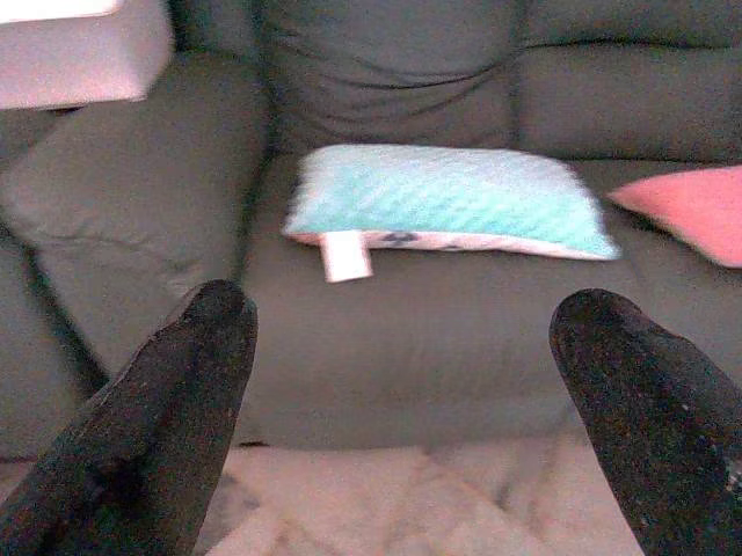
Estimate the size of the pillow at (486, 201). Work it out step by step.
Physical span ≈ 39.8 cm
Edge pixels: (298, 191), (597, 207)
Apparent span = √((597 - 298)² + (207 - 191)²) = 299 px
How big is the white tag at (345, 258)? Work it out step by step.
Physical span ≈ 5.7 cm
Edge pixels: (341, 232), (349, 279)
Apparent span = √((349 - 341)² + (279 - 232)²) = 48 px
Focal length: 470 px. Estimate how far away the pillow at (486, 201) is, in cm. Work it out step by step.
Depth = focal length × physical span / apparent span = 470 × 39.8 / 299 = 62.6 cm
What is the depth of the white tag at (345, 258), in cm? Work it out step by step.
Depth = focal length × physical span / apparent span = 470 × 5.7 / 48 = 55.8 cm
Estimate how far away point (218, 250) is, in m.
0.53
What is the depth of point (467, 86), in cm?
90.6
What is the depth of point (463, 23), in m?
0.85
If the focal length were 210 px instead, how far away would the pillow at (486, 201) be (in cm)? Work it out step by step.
Depth = focal length × physical span / apparent span = 210 × 39.8 / 299 = 28.0 cm
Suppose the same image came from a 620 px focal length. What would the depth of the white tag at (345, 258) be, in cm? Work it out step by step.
Depth = focal length × physical span / apparent span = 620 × 5.7 / 48 = 73.6 cm
